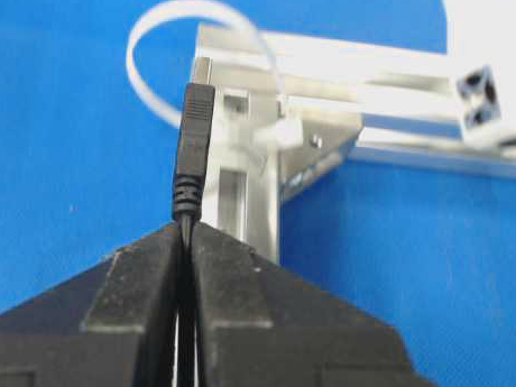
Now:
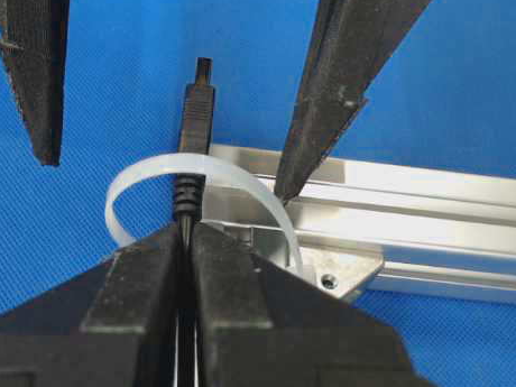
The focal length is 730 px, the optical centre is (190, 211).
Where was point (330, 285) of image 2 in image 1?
[315, 145]
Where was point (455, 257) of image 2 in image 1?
[425, 124]
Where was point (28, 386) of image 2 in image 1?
on the gripper
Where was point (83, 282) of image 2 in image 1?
on the gripper
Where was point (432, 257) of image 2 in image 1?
[405, 125]
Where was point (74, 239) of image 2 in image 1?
[94, 114]
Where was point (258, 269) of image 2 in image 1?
on the gripper
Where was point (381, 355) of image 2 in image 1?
on the gripper
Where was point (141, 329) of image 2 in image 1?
on the gripper
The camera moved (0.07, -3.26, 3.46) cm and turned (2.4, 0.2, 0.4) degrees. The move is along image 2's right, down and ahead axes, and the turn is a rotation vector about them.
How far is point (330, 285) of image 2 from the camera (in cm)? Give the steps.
In image 1: (315, 145)
Lens distortion: small
Without the rotation = (315, 145) rotated by (-2.4, -0.2, -0.4) degrees = (312, 175)
Shift in y = 175 − 285 = -110 px
Pixels from centre = 175 − 211 = -36 px
Depth = (focal length × move down − pixels from centre × move ahead) ÷ shift = (730 × (-3.26) − (-36) × 3.46) ÷ (-110) = (-2379.8 − (-124.56)) ÷ (-110) = -2255.24 ÷ (-110) = 20.5 cm
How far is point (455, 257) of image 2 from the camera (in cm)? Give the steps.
In image 1: (425, 124)
Lens distortion: small
Without the rotation = (425, 124) rotated by (-2.4, -0.2, -0.4) degrees = (421, 153)
Shift in y = 153 − 257 = -104 px
Pixels from centre = 153 − 211 = -58 px
Depth = (focal length × move down − pixels from centre × move ahead) ÷ shift = (730 × (-3.26) − (-58) × 3.46) ÷ (-104) = (-2379.8 − (-200.68)) ÷ (-104) = -2179.12 ÷ (-104) = 21.0 cm
